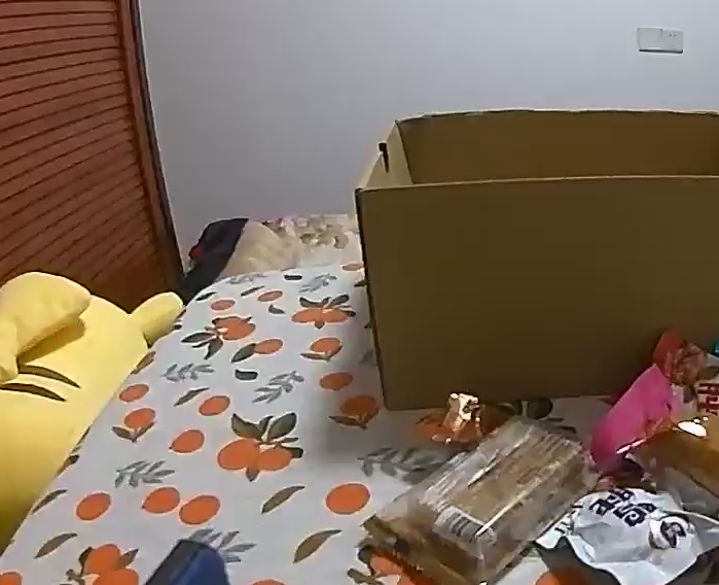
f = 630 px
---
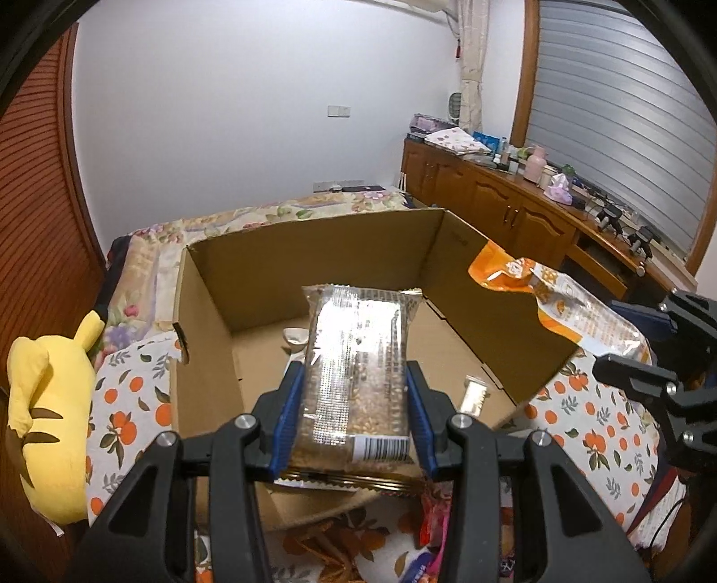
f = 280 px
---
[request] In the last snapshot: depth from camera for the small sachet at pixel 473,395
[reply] 9.8 inches
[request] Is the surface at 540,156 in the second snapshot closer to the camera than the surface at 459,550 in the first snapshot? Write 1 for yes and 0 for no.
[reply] 0
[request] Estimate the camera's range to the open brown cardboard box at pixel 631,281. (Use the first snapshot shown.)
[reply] 11.5 inches
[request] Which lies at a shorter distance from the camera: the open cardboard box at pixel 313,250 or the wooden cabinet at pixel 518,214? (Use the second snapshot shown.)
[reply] the open cardboard box
